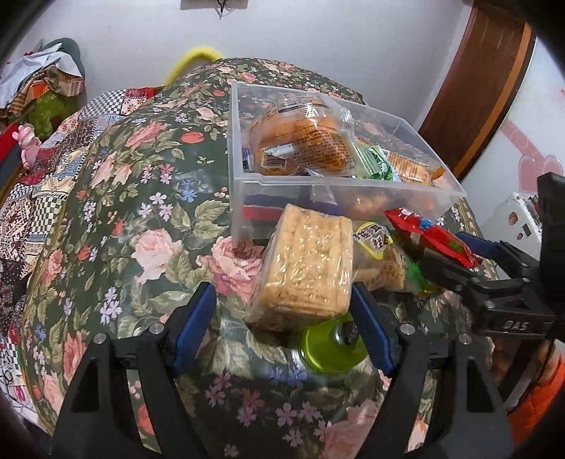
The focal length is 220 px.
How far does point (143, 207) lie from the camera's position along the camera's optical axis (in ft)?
0.539

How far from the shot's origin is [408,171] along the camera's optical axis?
0.196 meters

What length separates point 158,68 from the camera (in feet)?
3.050

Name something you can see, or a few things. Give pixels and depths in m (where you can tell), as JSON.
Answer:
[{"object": "clear plastic bin", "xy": [318, 184]}, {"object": "clear-wrapped cracker pack", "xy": [311, 268]}, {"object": "yellow-lidded cup snack", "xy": [371, 244], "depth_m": 0.135}, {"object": "green lidded cup", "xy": [328, 346], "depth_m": 0.111}, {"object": "wooden door", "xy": [477, 88]}]

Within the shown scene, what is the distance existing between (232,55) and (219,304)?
1509 mm

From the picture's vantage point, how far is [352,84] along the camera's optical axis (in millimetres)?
1408

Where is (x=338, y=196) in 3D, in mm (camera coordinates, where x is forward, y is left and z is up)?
(142, -38, 22)

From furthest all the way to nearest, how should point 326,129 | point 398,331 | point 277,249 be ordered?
point 326,129 > point 277,249 > point 398,331

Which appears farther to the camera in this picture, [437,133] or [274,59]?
[437,133]

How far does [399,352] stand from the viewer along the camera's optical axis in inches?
2.42

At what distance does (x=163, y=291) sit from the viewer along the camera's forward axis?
0.131m

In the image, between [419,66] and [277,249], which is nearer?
[277,249]

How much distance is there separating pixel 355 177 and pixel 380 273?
2.73 inches

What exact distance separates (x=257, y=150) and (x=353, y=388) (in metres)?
0.174

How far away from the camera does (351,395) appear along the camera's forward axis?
0.109 metres

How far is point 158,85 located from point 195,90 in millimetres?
1120

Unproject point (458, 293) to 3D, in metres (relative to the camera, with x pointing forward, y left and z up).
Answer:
(0.101, -0.113, -0.042)

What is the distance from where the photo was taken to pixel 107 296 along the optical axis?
0.373 ft
